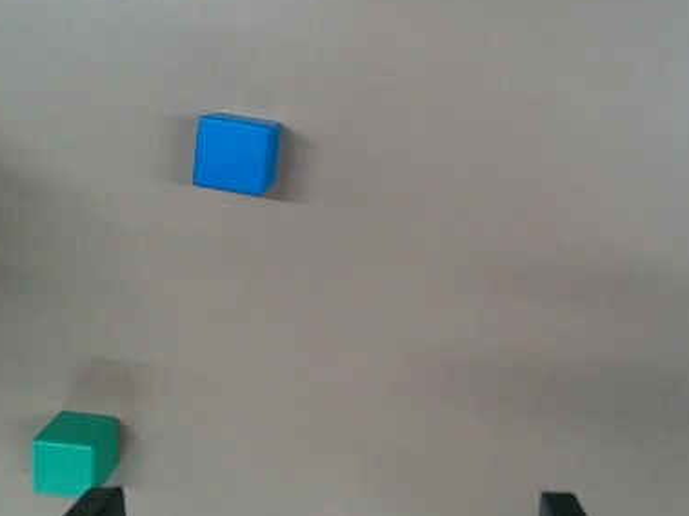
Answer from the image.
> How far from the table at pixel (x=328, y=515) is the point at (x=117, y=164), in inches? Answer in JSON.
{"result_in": 14}
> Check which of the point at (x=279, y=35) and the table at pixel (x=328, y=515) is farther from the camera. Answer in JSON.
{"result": "table at pixel (x=328, y=515)"}
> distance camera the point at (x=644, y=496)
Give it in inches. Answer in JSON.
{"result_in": 23}
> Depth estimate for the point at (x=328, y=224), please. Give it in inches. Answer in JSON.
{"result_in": 22}
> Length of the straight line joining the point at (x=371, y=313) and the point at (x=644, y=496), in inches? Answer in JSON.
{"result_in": 11}
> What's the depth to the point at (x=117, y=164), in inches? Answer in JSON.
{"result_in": 22}
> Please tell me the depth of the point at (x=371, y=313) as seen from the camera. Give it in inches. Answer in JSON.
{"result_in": 22}
